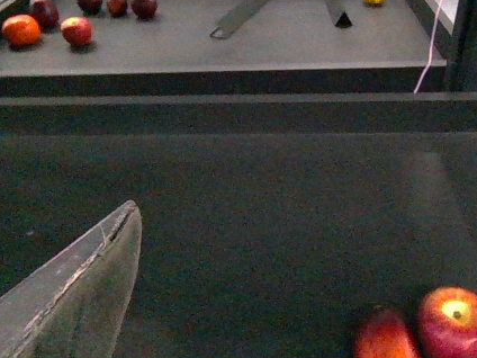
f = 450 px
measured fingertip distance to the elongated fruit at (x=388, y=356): 15.3 inches.
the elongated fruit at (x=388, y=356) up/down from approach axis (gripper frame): Down: 13.2 inches.
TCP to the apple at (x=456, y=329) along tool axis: 7.8 inches.
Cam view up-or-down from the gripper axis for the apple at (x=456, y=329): Down.
